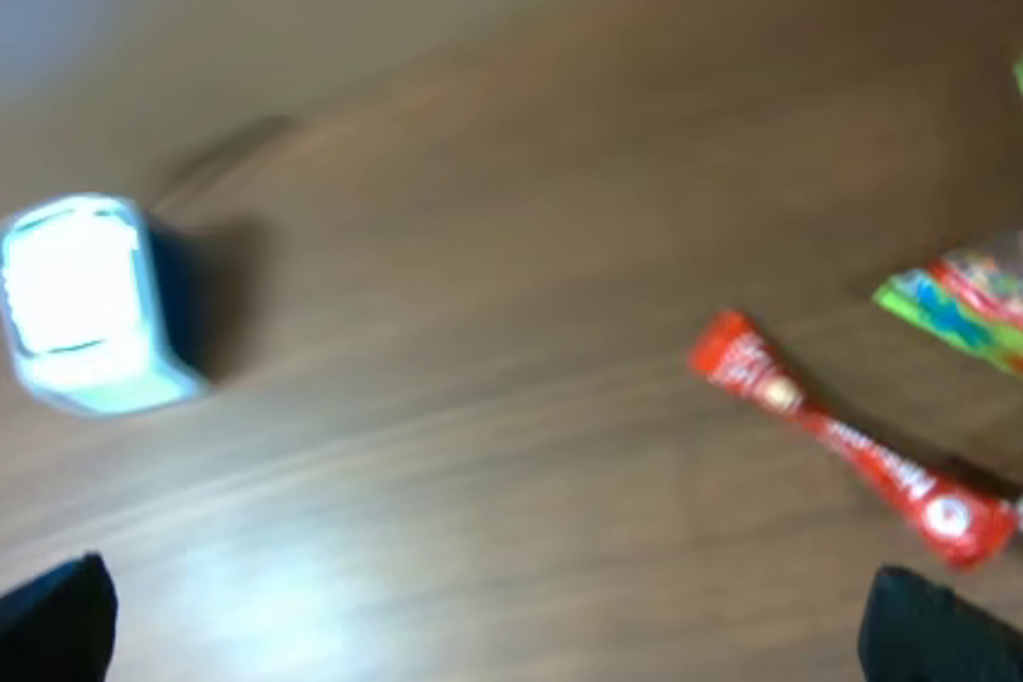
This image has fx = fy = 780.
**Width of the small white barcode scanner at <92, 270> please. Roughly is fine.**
117 mm

